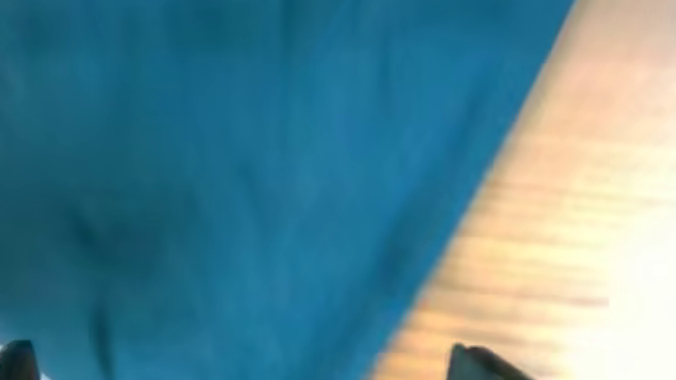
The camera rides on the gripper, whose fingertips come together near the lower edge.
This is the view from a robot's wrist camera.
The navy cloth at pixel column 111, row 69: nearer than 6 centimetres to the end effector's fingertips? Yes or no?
No.

